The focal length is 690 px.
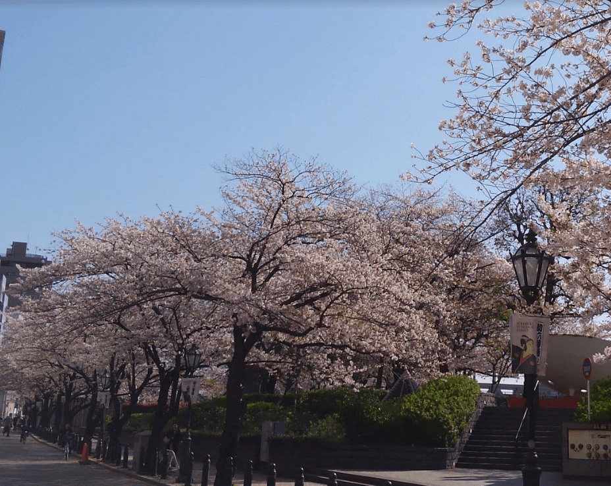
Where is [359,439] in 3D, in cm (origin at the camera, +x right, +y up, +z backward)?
(172, -630, -2200)

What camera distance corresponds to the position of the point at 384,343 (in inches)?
748

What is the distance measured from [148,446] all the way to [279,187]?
1108 centimetres

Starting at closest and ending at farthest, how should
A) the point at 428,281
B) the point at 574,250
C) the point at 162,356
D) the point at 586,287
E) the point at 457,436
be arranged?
the point at 574,250
the point at 586,287
the point at 457,436
the point at 428,281
the point at 162,356

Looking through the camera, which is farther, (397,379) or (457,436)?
(397,379)

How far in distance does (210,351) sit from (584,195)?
1365 cm

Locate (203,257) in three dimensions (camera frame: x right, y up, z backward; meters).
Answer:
(-2.88, -0.40, -19.34)

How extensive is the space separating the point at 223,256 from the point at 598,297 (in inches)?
384

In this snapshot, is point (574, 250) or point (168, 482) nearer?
point (574, 250)

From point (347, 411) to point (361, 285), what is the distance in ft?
21.7

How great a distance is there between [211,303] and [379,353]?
5.25 m

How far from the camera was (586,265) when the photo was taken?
12.5 meters

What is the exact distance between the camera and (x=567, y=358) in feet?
93.2

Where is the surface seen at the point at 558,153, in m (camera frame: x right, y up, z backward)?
(3.02, 1.07, -8.19)

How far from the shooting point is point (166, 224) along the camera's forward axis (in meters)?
20.8

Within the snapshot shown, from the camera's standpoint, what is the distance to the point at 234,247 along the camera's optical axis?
19.2 meters

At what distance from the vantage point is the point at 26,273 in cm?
2750

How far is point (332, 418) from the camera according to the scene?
23031 millimetres

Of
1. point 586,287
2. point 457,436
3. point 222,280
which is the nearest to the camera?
point 586,287

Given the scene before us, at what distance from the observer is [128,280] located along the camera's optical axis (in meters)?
18.8

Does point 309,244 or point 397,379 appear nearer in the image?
point 309,244

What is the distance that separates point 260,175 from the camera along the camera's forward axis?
18.9m

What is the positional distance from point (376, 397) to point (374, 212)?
439 inches
